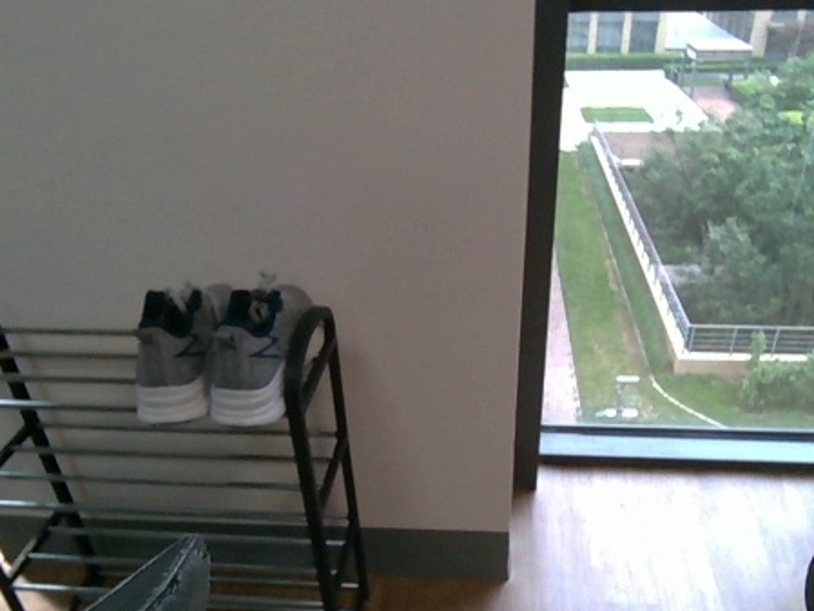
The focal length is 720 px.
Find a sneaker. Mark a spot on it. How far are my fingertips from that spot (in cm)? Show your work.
Where the fingertips would meet: at (506, 562), depth ≈ 10.0 cm
Sneaker: at (254, 336), depth ≈ 74.1 cm
Ahead = object depth − fingertip depth = 74.1 − 10.0 = 64.1 cm
Right of the fingertips ≈ -20.8 cm
Down from the fingertips ≈ -8.8 cm
Straight-line distance = √(ahead² + right² + down²) = √(64.1² + (-20.8)² + (-8.8)²) = 68.0 cm
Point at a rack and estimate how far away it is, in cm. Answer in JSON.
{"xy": [69, 490], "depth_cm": 100.0}
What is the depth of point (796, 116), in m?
1.06
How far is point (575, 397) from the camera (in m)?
1.37
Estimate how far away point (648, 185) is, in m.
1.14
